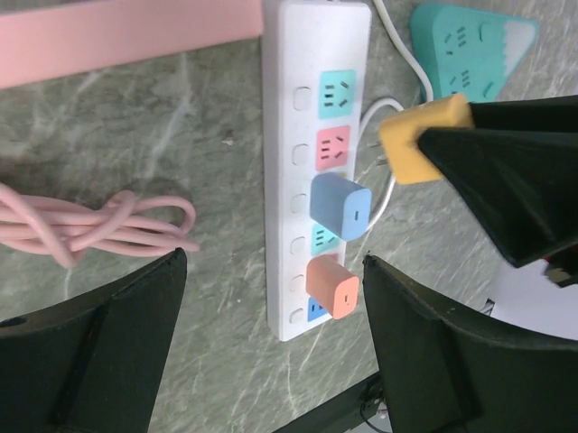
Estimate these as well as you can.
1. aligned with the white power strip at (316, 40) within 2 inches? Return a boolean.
True
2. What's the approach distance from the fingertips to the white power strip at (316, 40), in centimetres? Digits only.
16.4
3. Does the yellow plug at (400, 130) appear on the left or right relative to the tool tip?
right
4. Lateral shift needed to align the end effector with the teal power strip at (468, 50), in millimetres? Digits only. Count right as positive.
168
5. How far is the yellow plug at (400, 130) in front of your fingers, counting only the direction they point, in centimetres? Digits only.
8.2
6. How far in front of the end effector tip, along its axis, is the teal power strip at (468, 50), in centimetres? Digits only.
24.4
